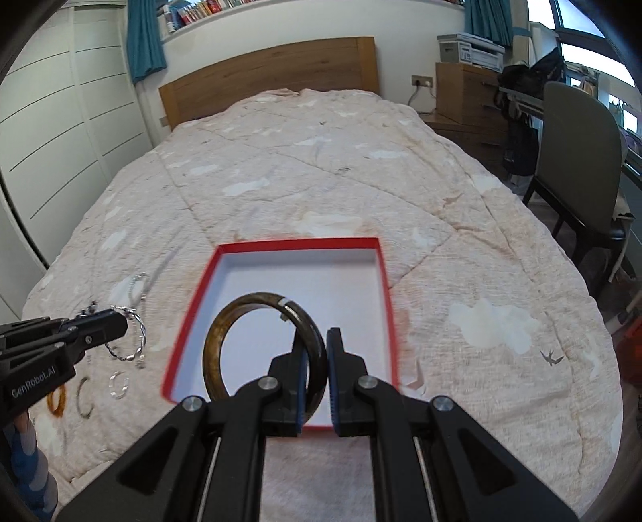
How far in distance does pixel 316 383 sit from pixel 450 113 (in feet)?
5.911

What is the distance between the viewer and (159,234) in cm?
42.5

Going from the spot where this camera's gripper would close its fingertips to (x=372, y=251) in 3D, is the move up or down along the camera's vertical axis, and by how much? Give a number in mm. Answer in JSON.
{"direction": "up", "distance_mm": 60}

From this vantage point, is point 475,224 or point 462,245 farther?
point 475,224

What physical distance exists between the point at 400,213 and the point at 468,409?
293mm

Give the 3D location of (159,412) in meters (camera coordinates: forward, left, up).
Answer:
(0.187, 0.167, -0.149)

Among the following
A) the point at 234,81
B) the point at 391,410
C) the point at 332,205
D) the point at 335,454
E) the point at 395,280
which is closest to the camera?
the point at 391,410

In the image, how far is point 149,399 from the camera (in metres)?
0.197

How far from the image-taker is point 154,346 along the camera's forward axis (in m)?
0.246

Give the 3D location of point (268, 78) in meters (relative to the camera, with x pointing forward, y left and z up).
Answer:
(1.243, 0.331, 1.272)

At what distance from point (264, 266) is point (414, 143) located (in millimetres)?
548

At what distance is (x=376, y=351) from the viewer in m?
0.224

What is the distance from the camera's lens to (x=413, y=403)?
6.9 centimetres

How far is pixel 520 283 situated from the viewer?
232 mm

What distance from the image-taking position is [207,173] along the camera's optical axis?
2.078ft

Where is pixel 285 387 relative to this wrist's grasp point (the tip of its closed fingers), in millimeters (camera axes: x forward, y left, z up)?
(-50, 13, -5)

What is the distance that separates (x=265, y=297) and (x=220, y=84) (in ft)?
6.005

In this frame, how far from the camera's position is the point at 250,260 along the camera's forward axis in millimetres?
318

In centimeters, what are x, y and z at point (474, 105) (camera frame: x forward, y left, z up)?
(102.4, -96.0, 100.9)

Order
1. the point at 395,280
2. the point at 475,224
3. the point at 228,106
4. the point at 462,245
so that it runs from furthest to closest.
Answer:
the point at 228,106 → the point at 475,224 → the point at 462,245 → the point at 395,280

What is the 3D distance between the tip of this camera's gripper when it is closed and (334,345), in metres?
0.027

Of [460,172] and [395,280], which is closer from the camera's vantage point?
[395,280]

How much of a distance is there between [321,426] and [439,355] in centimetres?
12.5

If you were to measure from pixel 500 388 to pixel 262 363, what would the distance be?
9.16 inches

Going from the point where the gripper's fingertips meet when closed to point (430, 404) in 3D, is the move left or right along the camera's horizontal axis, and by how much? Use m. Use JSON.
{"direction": "right", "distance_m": 0.035}

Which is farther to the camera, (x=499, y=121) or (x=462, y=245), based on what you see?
(x=499, y=121)

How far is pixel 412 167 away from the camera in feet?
1.563
